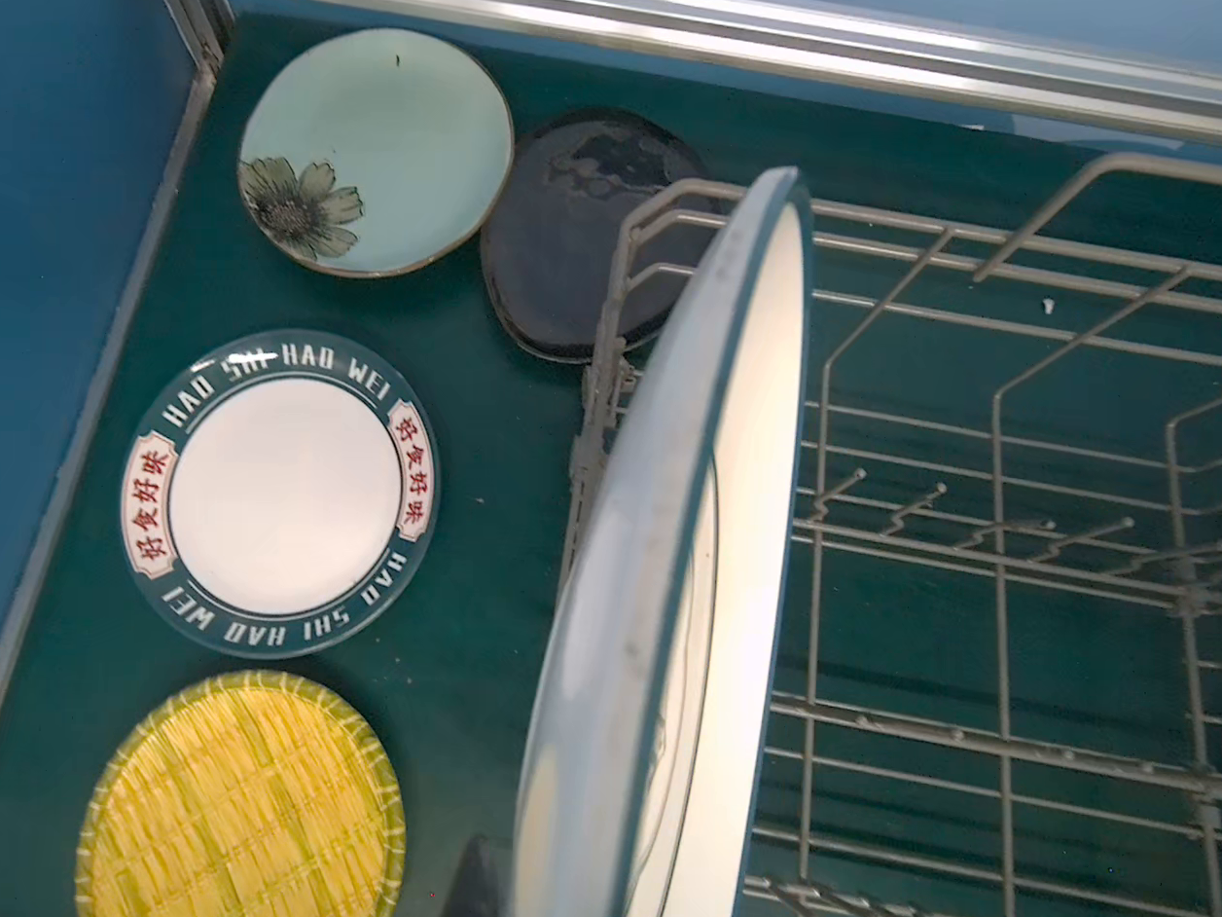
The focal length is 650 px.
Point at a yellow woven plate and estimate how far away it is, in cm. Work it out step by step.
Pixel: (239, 863)
Endpoints: (81, 839), (404, 839)
Apparent span = 404 - 81 = 323 px
Real span ≈ 17.9 cm
Distance = focal length × real span / apparent span = 650 × 17.9 / 323 = 36.0 cm
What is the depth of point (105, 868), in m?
0.362
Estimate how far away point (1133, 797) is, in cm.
37.9
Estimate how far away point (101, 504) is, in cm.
42.5
